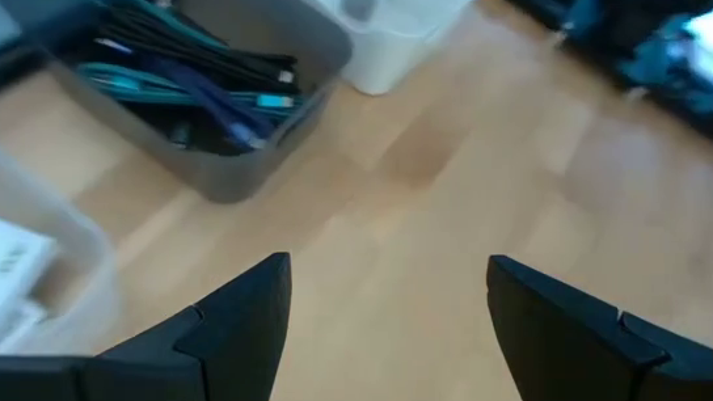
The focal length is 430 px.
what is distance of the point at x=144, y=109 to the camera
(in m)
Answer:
~0.298m.
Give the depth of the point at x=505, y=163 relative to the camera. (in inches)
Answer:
~15.5in.
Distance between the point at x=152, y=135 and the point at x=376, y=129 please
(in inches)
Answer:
~7.3in.
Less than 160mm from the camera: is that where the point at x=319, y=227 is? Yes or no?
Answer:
No.
